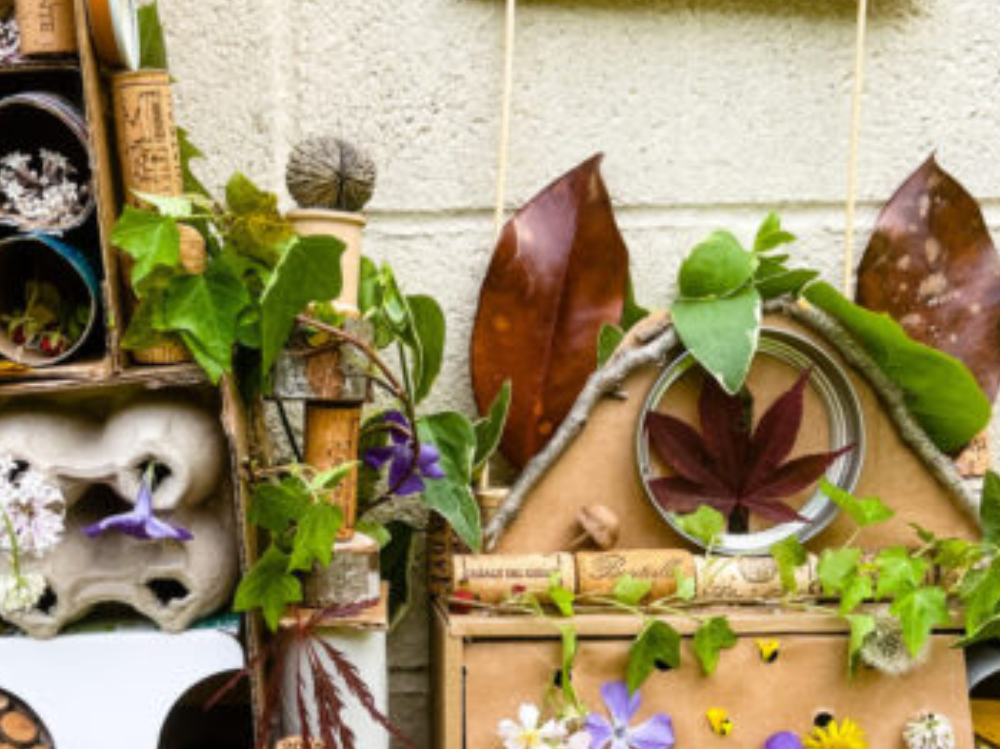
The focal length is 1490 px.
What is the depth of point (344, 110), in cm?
56.4
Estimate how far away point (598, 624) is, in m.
0.48
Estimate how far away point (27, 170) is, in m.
0.44
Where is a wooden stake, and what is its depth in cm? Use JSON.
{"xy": [852, 150], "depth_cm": 56.1}
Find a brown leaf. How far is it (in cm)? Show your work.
Pixel: (550, 304)
Endpoints: (510, 461), (595, 155)
Span in pixels = sqrt((595 - 510)^2 + (461 - 155)^2) = 318 px
True span ≈ 11.6 cm
Depth = focal length * true span / span in pixels = 1490 * 11.6 / 318 = 54.4 cm
